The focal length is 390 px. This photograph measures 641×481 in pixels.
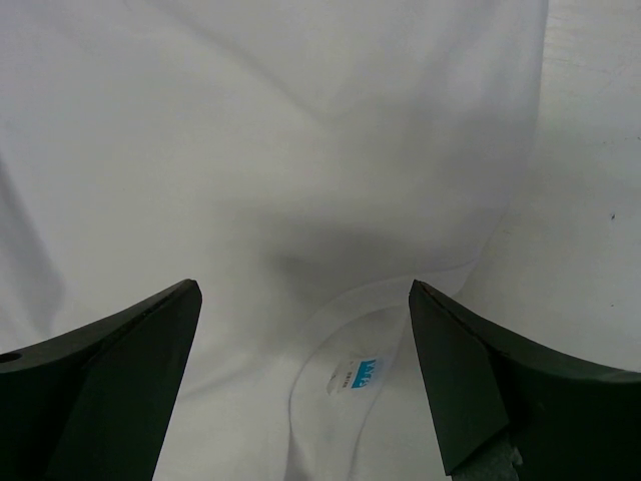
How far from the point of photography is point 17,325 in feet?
0.936

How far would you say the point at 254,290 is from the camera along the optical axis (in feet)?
0.741

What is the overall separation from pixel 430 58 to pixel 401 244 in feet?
0.276

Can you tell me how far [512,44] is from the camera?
155mm

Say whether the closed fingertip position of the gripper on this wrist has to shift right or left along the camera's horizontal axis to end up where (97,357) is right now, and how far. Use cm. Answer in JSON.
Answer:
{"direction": "left", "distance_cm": 4.1}

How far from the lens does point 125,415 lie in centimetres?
9.4

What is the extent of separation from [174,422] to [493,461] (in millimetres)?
263

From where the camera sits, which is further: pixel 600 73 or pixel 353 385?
pixel 353 385

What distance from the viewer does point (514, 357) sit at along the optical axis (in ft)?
0.258

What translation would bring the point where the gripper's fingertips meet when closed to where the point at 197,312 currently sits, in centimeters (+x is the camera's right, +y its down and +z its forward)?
(-4.1, 0.8, 0.0)

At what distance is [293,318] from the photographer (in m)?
0.227

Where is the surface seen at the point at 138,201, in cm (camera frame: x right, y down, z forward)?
(-10.3, -2.5, 22.2)

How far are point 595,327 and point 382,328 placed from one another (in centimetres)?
10.3

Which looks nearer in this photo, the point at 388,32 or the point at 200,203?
the point at 388,32

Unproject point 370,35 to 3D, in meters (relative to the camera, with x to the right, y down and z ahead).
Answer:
(0.021, -0.089, 0.165)

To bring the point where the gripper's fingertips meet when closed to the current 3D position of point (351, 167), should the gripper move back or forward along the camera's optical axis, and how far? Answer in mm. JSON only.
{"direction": "forward", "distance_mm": 38}

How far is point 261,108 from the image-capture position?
0.611 ft

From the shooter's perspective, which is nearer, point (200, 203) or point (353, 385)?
point (200, 203)

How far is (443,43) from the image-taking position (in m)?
0.160

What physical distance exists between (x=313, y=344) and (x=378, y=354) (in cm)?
3.8

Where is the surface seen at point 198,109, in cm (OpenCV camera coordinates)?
(-6.0, -6.8, 19.4)

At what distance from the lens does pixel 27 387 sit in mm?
62

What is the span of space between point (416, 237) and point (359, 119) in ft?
0.206

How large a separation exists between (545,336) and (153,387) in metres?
0.182

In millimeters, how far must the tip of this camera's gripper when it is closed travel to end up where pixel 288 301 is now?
76

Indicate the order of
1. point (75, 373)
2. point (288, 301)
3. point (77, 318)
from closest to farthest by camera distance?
point (75, 373), point (288, 301), point (77, 318)

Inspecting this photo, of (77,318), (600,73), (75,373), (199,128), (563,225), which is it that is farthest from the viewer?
(77,318)
